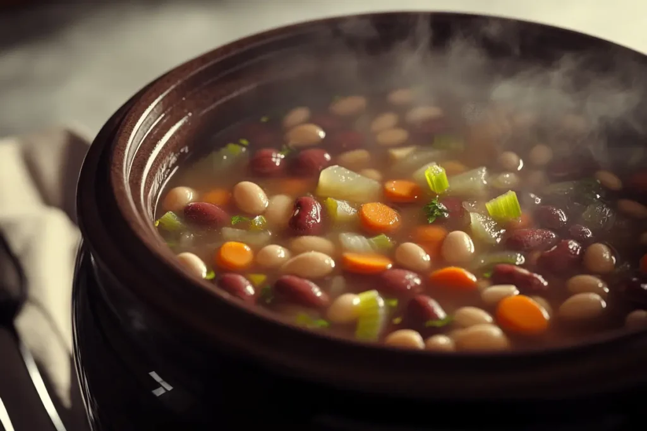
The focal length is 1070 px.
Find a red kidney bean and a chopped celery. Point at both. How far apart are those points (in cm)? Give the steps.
Red kidney bean: pixel (518, 277), depth: about 30.5 cm
Chopped celery: pixel (347, 185), depth: about 34.6 cm
Difference across the image: about 5.5 cm
Depth difference = 34.6 - 30.5 = 4.1 cm
Straight-line distance = sqrt(difference across the image^2 + depth difference^2) = sqrt(5.5^2 + 4.1^2) = 6.9 cm
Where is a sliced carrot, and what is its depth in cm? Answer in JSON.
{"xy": [521, 315], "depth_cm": 29.4}
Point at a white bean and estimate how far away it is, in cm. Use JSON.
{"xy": [481, 339], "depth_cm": 28.3}
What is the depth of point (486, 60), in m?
0.383
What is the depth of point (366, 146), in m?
0.371
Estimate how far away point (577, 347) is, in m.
0.237
